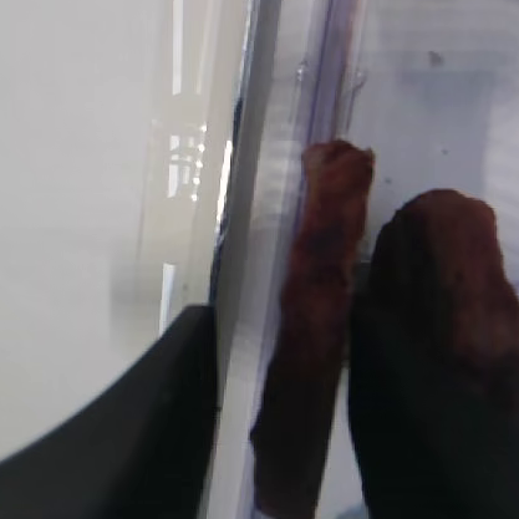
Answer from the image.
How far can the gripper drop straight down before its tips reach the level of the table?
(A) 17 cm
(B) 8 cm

B

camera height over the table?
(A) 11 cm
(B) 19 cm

B

